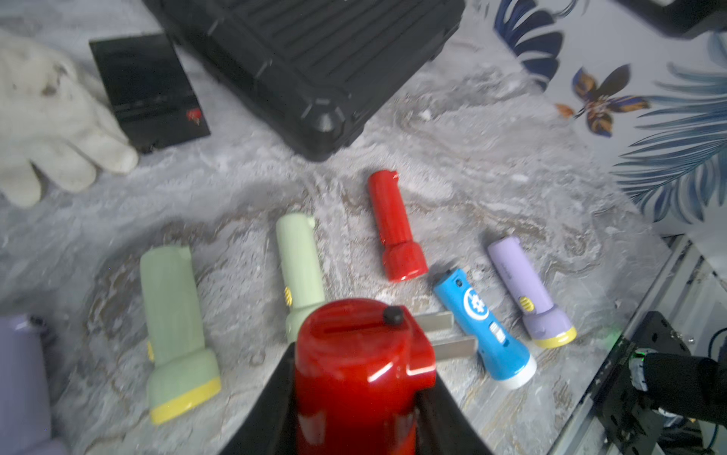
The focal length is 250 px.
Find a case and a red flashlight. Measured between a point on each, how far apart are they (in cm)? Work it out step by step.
Case: at (314, 60), depth ≈ 26.2 cm
Red flashlight: at (405, 262), depth ≈ 26.1 cm
Offset in the image plane ≈ 21.5 cm
Depth offset = 26.2 − 26.1 = 0.1 cm
Distance = √(offset in the image plane² + depth offset²) = √(21.5² + 0.1²) = 21.5 cm
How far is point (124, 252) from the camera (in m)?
0.232
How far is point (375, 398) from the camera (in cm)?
6.3
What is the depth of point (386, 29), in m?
0.307
